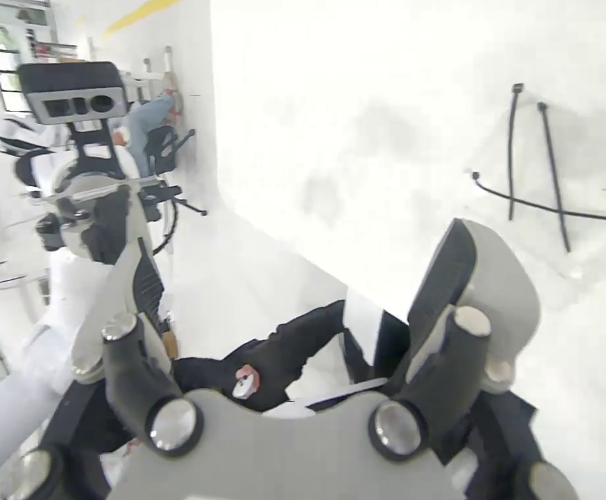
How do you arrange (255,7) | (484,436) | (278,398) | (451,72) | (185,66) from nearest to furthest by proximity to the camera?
1. (484,436)
2. (451,72)
3. (255,7)
4. (278,398)
5. (185,66)

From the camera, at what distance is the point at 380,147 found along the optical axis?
0.905 feet

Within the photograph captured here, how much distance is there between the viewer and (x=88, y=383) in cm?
7.8

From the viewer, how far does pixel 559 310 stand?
210mm

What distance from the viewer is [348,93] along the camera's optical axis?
286 millimetres

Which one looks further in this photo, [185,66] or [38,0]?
[38,0]

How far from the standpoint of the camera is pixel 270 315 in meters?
2.062

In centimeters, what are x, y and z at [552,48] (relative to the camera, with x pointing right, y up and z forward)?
(14.9, 12.1, 17.0)

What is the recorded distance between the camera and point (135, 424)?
0.065 meters

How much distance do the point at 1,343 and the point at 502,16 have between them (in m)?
6.995

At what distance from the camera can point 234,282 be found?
2410mm

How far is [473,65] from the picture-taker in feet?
0.659

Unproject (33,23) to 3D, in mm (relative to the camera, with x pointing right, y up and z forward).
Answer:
(-4494, 3763, 4244)

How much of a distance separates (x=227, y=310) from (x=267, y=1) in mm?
2568

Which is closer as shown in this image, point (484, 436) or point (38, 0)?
point (484, 436)

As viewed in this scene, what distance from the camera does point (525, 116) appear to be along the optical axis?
190 millimetres

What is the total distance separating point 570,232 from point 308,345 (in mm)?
856

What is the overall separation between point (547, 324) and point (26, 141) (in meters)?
3.035

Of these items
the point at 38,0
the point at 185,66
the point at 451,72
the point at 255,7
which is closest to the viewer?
the point at 451,72

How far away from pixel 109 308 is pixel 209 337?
11.176 ft

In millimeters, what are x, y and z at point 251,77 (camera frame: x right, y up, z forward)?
(-78, 259, 406)

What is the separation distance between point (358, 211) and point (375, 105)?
0.358 ft

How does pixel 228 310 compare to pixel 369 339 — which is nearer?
pixel 369 339
